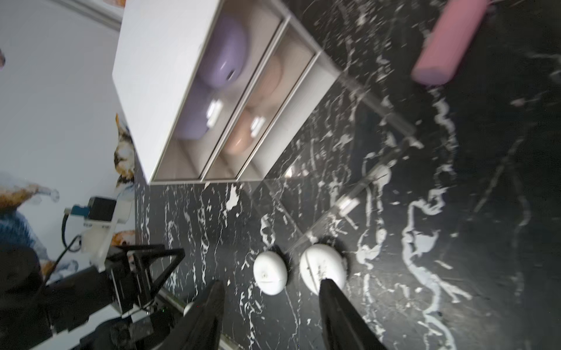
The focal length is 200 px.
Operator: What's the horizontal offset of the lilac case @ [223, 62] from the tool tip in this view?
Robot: left 38 mm
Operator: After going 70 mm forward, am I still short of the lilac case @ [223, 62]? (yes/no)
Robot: yes
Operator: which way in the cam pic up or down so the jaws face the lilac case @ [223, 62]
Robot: up
